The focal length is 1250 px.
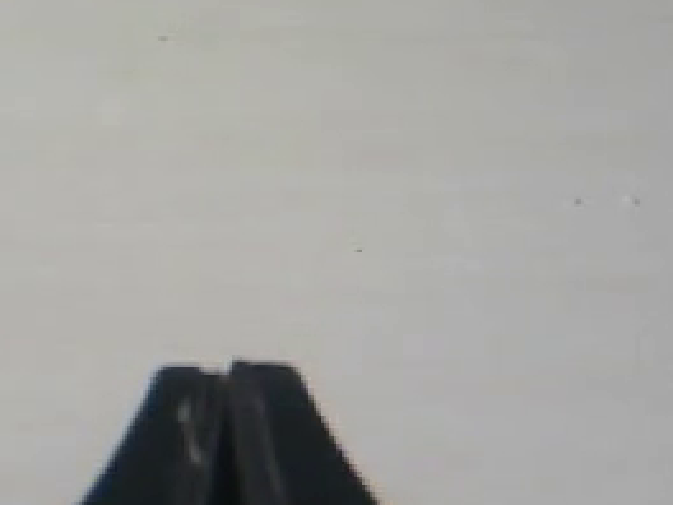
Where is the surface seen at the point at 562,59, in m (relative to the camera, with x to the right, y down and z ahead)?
(0.088, -0.076, 0.497)

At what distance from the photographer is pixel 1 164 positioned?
42.1 cm

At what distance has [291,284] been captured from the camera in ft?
1.27

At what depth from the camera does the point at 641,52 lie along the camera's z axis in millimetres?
504

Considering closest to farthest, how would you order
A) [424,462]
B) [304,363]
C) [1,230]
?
1. [424,462]
2. [304,363]
3. [1,230]

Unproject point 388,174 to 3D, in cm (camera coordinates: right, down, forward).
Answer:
(1.8, -2.7, 43.2)

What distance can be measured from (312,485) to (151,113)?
0.37 meters

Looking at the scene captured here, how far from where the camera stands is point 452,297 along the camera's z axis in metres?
0.39

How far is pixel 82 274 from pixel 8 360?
4.0cm

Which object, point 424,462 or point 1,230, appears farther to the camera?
point 1,230

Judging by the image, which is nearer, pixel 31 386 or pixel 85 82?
pixel 31 386

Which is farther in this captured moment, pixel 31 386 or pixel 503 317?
pixel 503 317

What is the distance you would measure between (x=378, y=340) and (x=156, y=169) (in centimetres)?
10.5

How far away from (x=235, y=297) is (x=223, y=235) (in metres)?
0.03

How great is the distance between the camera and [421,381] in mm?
362

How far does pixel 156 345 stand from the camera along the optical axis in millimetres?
363

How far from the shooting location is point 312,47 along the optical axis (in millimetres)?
491

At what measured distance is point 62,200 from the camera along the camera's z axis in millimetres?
408

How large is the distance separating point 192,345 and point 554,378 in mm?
103

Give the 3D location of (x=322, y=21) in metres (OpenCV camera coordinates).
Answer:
(-0.005, -0.094, 0.506)

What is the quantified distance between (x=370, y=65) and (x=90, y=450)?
210 millimetres

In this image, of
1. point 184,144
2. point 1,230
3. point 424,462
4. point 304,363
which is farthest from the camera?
point 184,144

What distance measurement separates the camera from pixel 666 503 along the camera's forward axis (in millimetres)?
338
